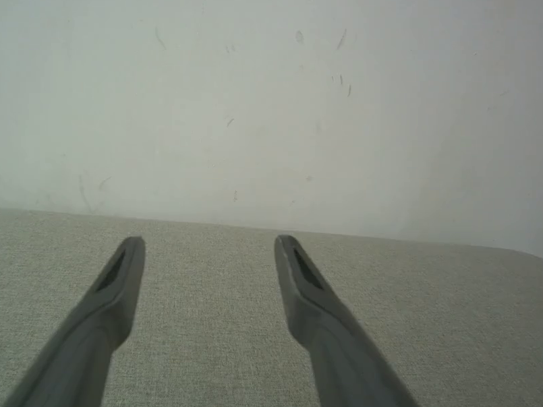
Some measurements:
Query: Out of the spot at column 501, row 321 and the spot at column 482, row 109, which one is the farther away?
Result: the spot at column 482, row 109
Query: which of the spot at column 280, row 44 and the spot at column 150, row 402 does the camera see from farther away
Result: the spot at column 280, row 44
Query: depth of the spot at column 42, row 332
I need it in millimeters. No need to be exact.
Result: 223 millimetres
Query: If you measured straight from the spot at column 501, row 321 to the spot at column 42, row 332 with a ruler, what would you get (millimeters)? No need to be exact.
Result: 419 millimetres
